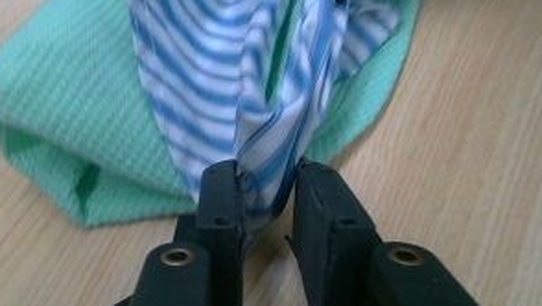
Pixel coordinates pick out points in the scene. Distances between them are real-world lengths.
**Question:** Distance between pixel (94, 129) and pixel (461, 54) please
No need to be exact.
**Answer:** 130 mm

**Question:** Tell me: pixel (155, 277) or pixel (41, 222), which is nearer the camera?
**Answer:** Pixel (155, 277)

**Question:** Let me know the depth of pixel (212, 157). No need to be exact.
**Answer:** 113 mm

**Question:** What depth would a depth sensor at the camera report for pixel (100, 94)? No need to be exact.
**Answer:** 125 mm

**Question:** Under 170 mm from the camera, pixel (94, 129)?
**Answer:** Yes

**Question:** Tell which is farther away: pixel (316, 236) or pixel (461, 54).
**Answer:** Pixel (461, 54)

